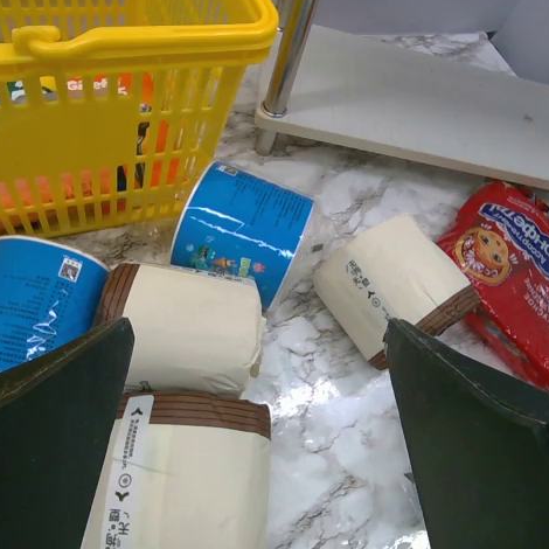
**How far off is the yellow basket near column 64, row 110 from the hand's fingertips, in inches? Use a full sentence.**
From the fingertips, the distance to the yellow basket near column 64, row 110 comes to 9.3 inches.

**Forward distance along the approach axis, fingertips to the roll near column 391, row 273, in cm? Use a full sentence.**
In the gripper's forward direction, the gap from the tips to the roll near column 391, row 273 measures 17.3 centimeters.

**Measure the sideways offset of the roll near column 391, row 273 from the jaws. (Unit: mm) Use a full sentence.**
The side offset from the fingertips to the roll near column 391, row 273 works out to 106 millimeters right.

